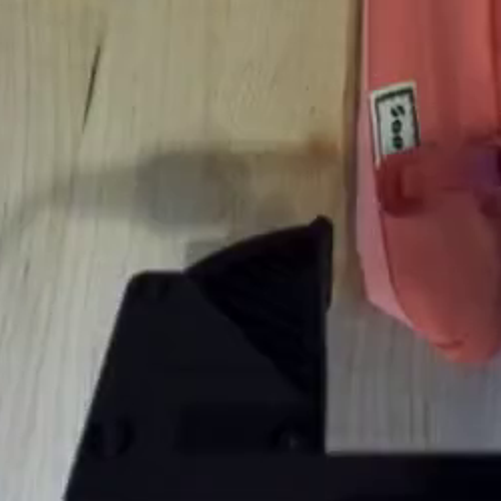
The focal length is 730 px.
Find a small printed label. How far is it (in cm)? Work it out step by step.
Pixel: (395, 131)
Edge pixels: (392, 86), (398, 152)
Apparent span = √((398 - 392)² + (152 - 86)²) = 66 px
Real span ≈ 1.9 cm
Depth = focal length × real span / apparent span = 730 × 1.9 / 66 = 21.0 cm
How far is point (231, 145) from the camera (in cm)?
26.1
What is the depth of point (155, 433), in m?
0.092
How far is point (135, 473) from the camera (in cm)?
8.7
